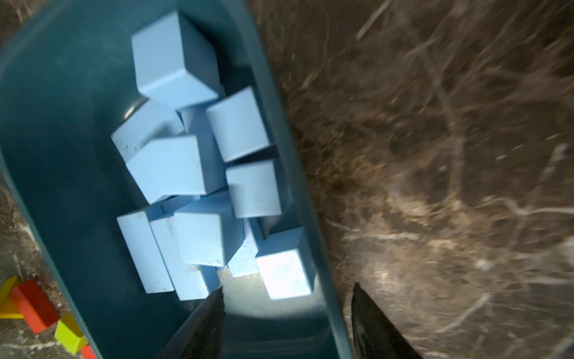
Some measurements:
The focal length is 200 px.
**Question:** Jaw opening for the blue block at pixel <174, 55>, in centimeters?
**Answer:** roughly 4.1 centimeters

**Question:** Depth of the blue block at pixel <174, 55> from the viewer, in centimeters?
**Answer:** roughly 9.5 centimeters

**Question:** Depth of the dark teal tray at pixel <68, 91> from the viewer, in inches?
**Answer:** roughly 4.8 inches

